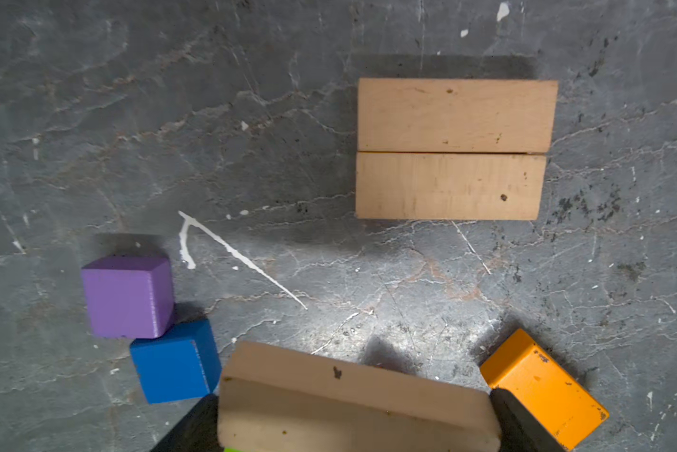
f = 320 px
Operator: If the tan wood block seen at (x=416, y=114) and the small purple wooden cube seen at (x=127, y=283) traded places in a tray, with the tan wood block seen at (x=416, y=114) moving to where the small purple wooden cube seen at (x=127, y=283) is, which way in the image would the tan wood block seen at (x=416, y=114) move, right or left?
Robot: Left
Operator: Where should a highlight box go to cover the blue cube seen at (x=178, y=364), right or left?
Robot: Left
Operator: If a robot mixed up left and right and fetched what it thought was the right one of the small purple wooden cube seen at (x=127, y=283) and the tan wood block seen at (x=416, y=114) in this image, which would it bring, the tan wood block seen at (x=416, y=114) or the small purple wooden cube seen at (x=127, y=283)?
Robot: The small purple wooden cube
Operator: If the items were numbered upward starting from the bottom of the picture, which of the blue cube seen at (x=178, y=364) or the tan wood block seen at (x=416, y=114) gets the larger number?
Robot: The tan wood block
